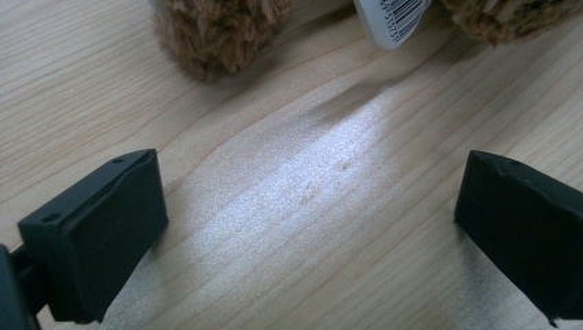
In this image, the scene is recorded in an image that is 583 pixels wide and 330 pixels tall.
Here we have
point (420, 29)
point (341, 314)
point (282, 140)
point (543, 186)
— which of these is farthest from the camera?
point (420, 29)

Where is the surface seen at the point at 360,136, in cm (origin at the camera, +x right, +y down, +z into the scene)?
(2.5, -1.0, 10.6)

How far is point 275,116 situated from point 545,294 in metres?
0.088

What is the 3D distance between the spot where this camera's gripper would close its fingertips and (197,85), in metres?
0.056

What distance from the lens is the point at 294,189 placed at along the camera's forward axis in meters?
0.099

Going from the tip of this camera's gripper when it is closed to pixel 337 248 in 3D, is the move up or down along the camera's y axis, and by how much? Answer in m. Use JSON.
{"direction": "down", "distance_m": 0.024}

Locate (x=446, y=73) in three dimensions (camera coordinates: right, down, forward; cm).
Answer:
(6.1, -3.6, 11.8)

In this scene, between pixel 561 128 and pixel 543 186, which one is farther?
pixel 561 128

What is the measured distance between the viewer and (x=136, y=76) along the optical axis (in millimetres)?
115

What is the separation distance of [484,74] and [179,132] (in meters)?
0.120

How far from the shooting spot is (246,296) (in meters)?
0.086

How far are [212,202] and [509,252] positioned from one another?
8.2 cm

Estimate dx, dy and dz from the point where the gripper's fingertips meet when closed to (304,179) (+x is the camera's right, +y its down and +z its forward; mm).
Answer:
(-6, 3, -12)

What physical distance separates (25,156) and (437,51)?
6.26 inches

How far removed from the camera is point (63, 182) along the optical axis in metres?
0.098

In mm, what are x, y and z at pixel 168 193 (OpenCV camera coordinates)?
(-40, 9, 98)

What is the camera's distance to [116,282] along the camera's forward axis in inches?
2.51

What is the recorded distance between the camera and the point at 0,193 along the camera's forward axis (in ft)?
0.317

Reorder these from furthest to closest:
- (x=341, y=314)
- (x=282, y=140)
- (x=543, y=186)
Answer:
(x=282, y=140) → (x=341, y=314) → (x=543, y=186)

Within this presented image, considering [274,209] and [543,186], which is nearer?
[543,186]

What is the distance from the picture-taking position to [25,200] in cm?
9.6

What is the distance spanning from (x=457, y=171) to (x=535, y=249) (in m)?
0.043

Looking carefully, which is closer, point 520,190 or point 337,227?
point 520,190

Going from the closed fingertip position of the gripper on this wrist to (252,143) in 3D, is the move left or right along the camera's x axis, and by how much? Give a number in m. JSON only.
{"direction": "left", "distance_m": 0.024}

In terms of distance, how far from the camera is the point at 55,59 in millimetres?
117

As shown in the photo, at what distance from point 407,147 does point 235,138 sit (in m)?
0.061

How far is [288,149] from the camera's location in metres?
0.104
